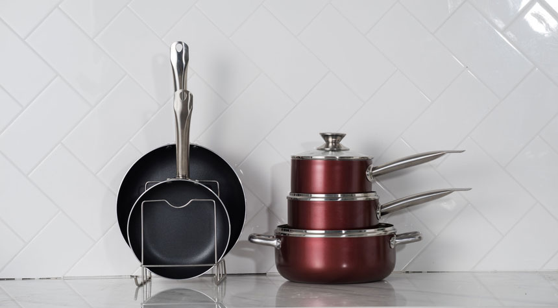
What's the as-the-crow-flies distance from the spot at pixel (322, 166) to the black frying pan seen at (179, 205) in m? Number only.
Answer: 0.30
In the actual world, the spot at pixel (181, 34) is how far from the spot at pixel (50, 80) in m? Number only.
Answer: 0.28
What distance separates the black frying pan seen at (179, 205) from the camera in m? Number only.
Answer: 1.76
